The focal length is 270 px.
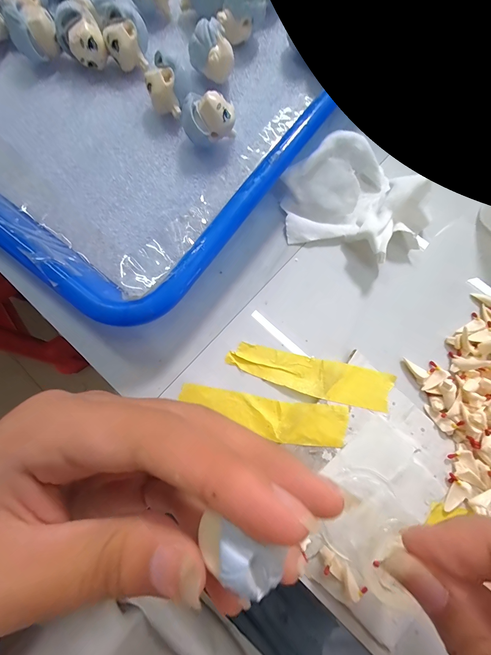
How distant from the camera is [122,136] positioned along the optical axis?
0.513 feet

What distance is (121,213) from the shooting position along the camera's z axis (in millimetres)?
148

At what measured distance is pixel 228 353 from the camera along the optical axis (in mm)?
143

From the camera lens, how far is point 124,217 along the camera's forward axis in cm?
14.7

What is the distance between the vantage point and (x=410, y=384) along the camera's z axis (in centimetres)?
14.2

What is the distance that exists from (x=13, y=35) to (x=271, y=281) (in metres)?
0.201

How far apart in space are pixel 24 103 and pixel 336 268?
8.25 inches

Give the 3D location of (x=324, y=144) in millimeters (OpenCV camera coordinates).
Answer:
(42, -98, 145)

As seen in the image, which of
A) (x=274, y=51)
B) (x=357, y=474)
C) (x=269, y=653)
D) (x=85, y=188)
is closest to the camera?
(x=357, y=474)

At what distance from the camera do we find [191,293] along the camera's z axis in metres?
0.125

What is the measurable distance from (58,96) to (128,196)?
0.082m

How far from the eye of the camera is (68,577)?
6.8 centimetres

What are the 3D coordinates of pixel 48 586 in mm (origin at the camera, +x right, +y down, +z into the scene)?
(-49, 64, 67)

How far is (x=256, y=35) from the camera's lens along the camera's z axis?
6.94 inches

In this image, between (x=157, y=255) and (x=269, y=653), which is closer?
(x=157, y=255)

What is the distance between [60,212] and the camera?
147 mm

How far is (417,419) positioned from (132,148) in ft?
0.702

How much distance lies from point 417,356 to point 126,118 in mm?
214

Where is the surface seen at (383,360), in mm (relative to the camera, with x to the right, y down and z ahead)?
(74, 18, 144)

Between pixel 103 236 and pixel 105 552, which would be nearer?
pixel 105 552

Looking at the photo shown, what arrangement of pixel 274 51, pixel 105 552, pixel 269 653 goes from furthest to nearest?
pixel 269 653
pixel 274 51
pixel 105 552

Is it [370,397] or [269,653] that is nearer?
[370,397]

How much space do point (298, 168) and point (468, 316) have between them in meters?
0.123
